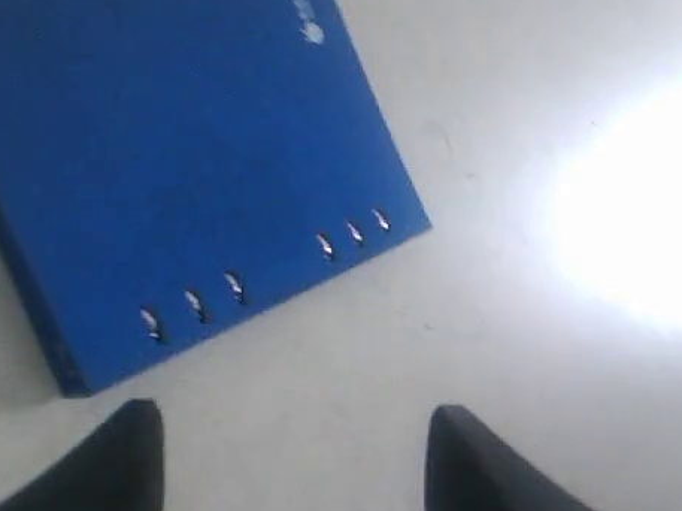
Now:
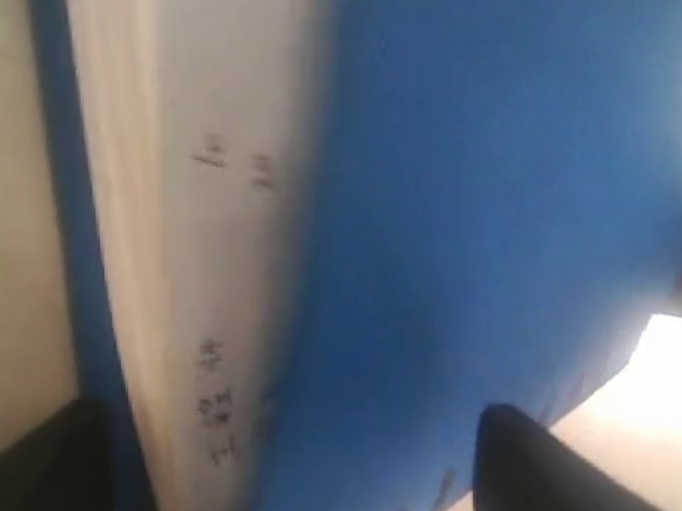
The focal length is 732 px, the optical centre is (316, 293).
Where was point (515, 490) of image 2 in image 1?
on the gripper
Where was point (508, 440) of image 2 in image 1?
on the gripper
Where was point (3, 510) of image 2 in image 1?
on the gripper
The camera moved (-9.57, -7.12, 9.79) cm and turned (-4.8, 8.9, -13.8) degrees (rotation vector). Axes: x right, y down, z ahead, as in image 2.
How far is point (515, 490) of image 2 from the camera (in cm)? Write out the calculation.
Same point in image 1: it moves with the camera, so can't triangulate
Estimated depth: about 10.5 cm
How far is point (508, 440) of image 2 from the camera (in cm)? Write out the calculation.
Same point in image 1: it moves with the camera, so can't triangulate
Estimated depth: about 10.8 cm
